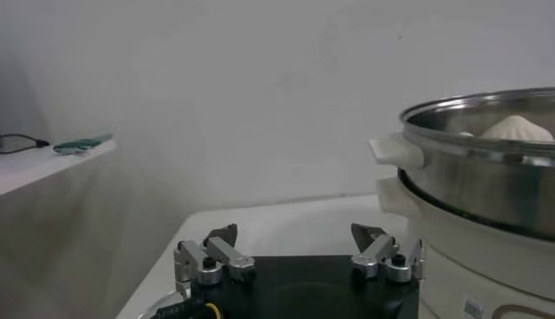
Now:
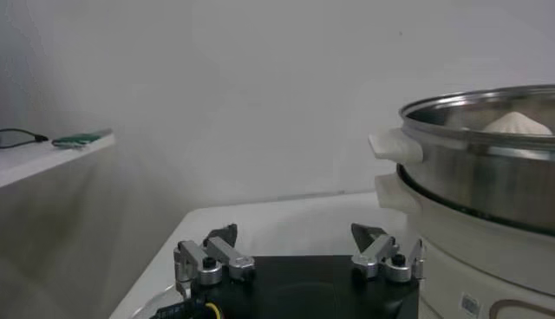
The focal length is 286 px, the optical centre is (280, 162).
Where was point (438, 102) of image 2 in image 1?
[438, 106]
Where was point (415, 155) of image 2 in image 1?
[416, 160]
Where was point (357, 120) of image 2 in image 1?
[358, 123]
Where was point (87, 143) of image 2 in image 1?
[88, 148]
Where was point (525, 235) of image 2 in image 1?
[527, 241]
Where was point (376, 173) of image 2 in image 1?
[378, 177]
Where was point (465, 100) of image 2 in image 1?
[465, 104]
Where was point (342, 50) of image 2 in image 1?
[342, 53]
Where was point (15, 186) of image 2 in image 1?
[16, 191]
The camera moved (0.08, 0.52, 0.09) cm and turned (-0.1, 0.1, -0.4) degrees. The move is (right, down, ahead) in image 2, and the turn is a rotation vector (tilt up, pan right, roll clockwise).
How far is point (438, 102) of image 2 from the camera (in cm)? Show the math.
Match in image 1: (438, 106)
Lens distortion: small
With the camera's turn undone = (438, 106) rotated by (0.1, -0.1, 0.4) degrees = (438, 107)
Disparity in y = 107 − 102 = 5 px, too small to triangulate
Depth ≈ 38.9 cm
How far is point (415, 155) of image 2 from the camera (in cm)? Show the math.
Match in image 1: (416, 160)
Lens distortion: small
With the camera's turn undone = (416, 160) rotated by (0.1, -0.1, 0.4) degrees = (415, 160)
Disparity in y = 160 − 155 = 5 px, too small to triangulate
Depth ≈ 27.6 cm
